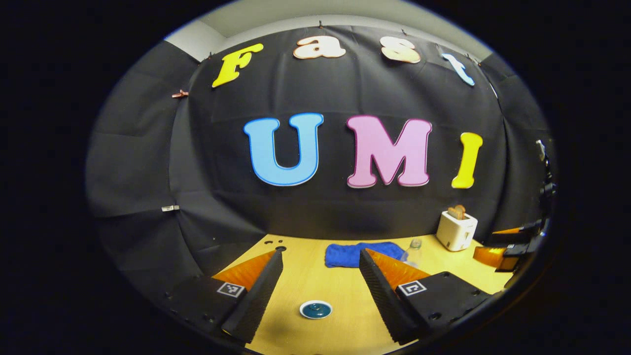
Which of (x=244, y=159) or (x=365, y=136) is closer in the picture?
(x=365, y=136)

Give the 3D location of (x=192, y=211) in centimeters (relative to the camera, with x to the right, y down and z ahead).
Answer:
(-63.9, 19.1, 61.5)

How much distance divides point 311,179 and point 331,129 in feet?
0.782

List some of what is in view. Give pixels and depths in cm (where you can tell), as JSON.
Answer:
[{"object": "blue knobbed lid", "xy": [315, 309]}, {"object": "wooden table", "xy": [305, 286], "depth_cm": 40.0}, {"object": "bottle", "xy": [414, 249]}]

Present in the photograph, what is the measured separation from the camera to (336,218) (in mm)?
673

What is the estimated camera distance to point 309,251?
0.635 metres

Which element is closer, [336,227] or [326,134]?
[326,134]

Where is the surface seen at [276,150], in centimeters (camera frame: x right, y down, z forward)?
(-15.7, -13.5, 60.9)

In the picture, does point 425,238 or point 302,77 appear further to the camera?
point 425,238

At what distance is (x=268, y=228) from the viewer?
0.762m

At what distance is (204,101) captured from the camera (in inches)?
22.87

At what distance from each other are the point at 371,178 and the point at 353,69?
1.735 feet

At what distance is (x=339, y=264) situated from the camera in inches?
19.93

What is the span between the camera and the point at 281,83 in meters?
0.535

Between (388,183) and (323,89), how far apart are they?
500 mm

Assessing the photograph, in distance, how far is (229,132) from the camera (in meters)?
0.611

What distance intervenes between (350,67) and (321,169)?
51.5cm

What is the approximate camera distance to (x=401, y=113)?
0.494 m
